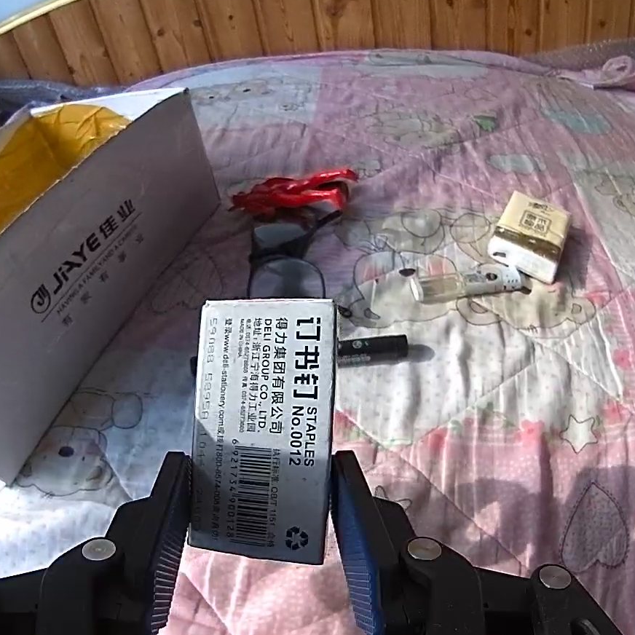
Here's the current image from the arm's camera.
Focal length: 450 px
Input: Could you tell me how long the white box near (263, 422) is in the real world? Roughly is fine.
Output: ~7 cm
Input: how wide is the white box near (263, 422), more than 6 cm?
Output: no
